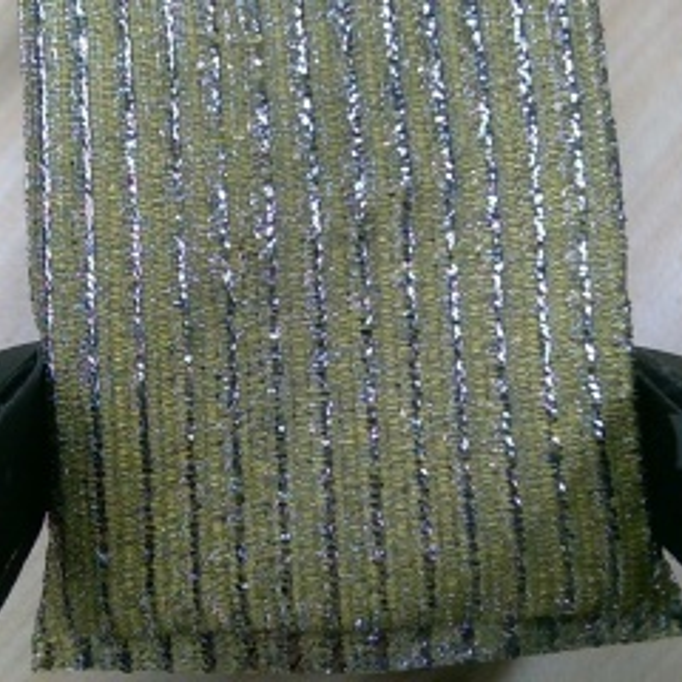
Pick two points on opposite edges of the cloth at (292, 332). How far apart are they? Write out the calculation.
Physical size ~ 7.7 cm
Opposite edges: (46, 339), (629, 324)
Apparent size = sqrt((629 - 46)**2 + (339 - 324)**2) = 583 px
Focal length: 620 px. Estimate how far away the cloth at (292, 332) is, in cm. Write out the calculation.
Depth = focal length * physical size / apparent size = 620 * 7.7 / 583 = 8.2 cm
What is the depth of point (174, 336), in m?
0.08
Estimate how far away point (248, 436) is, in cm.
8.1
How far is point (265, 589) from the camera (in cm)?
8.0
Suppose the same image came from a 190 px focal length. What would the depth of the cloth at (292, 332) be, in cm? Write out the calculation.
Depth = focal length * physical size / apparent size = 190 * 7.7 / 583 = 2.5 cm
